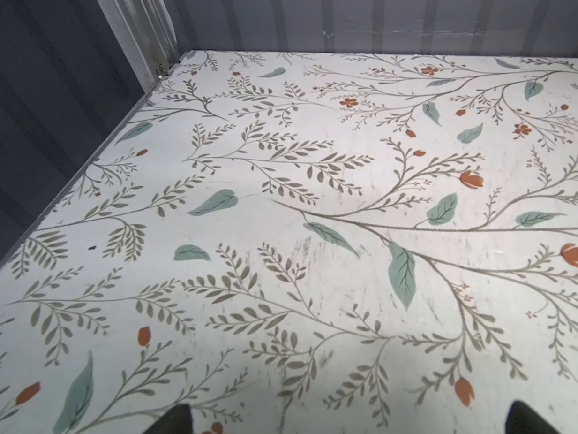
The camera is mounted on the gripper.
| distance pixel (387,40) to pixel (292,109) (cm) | 17.2 |
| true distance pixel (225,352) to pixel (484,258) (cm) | 14.5 |
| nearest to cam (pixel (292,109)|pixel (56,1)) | pixel (292,109) |
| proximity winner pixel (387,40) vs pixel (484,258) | pixel (484,258) |
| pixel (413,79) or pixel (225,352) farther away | pixel (413,79) |
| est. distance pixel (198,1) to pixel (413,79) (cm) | 26.3 |
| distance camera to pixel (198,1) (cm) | 40.0 |
